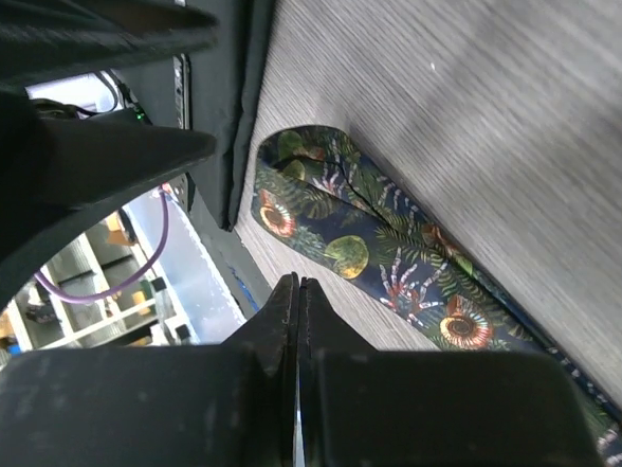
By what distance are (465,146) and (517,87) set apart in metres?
0.027

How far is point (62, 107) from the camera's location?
0.417 metres

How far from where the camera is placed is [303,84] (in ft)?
0.685

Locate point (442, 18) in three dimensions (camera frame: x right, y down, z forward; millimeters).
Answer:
(42, -69, 133)

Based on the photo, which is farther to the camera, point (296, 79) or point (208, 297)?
point (208, 297)

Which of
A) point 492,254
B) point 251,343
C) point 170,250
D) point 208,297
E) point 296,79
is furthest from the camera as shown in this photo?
point 170,250

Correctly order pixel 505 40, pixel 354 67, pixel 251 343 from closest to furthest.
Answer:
pixel 251 343 < pixel 505 40 < pixel 354 67

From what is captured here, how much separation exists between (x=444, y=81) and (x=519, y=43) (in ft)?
0.092

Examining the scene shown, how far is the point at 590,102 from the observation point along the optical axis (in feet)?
0.352

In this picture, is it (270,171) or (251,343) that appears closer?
(251,343)

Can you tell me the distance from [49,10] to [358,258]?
132 mm

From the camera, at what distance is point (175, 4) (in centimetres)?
14.3

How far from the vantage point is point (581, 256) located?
0.125 m

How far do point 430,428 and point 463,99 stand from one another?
129 mm

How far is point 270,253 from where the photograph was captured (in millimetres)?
329

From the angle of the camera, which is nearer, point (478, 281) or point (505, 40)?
point (505, 40)

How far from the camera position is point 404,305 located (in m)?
0.172

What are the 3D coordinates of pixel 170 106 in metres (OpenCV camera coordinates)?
(-0.123, -0.111, 0.361)

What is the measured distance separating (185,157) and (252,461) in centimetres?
15.7

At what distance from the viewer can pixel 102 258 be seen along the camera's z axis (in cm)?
340.0

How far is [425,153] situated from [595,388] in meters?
0.099

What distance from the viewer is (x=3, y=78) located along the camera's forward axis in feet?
0.359

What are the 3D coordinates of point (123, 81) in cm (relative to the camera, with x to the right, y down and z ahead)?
(-21.8, -17.7, 47.8)
